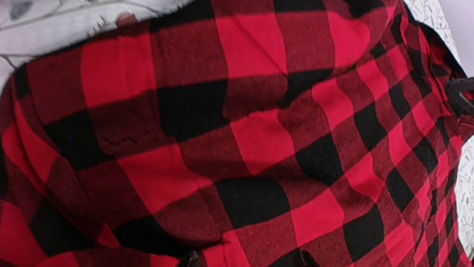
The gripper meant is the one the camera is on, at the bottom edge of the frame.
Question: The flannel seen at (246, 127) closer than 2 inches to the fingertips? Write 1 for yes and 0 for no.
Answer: 0

